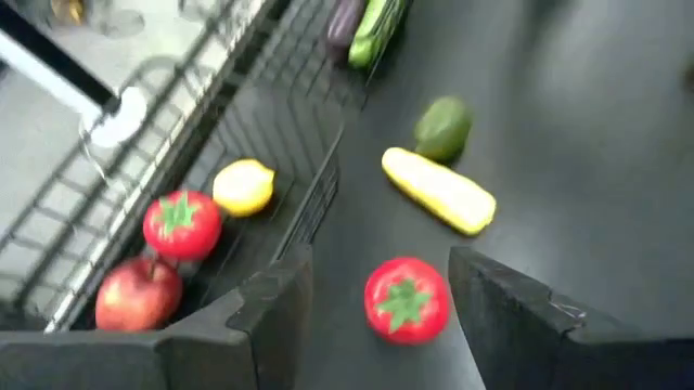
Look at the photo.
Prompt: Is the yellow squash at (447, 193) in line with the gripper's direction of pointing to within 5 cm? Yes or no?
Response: No

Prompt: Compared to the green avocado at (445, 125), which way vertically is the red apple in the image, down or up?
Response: down

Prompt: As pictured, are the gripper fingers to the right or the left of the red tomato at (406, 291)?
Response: left

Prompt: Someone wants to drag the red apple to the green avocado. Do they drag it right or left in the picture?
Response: right

